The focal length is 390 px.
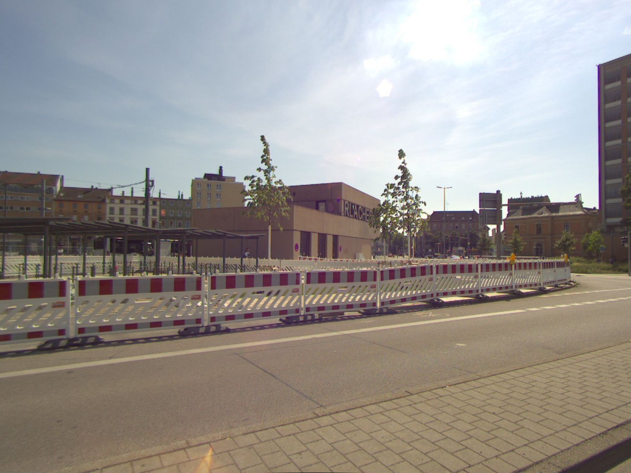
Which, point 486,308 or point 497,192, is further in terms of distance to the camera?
point 497,192

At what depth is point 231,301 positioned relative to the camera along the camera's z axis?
34.9ft

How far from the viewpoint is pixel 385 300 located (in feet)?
32.4

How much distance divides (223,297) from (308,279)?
427cm

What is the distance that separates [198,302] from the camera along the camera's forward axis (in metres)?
10.3

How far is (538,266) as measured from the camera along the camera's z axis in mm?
14775

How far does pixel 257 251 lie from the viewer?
27.8 metres

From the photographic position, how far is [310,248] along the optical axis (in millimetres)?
29553

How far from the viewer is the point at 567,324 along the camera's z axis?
24.7ft

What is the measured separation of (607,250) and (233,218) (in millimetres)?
65786

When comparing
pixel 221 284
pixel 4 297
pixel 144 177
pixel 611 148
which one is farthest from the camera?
pixel 611 148

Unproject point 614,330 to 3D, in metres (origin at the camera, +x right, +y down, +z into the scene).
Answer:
(5.19, 1.57, 6.73)

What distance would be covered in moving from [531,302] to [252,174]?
10051 mm

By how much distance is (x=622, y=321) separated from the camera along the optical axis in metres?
7.82

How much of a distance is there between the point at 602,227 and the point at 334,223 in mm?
68763

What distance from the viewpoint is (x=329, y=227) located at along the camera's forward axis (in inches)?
1292

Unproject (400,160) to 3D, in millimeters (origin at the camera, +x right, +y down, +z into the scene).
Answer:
(3815, -3267, 17387)

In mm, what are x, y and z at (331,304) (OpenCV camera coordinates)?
(358, 1514, 9070)

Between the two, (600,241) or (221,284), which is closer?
(221,284)

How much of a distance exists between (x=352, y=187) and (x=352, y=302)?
29.6 m

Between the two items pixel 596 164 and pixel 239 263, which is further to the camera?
pixel 596 164

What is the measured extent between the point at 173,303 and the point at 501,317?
27.9 feet

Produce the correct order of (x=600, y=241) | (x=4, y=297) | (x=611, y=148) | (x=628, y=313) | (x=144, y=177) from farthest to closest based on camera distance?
(x=611, y=148) → (x=600, y=241) → (x=144, y=177) → (x=628, y=313) → (x=4, y=297)
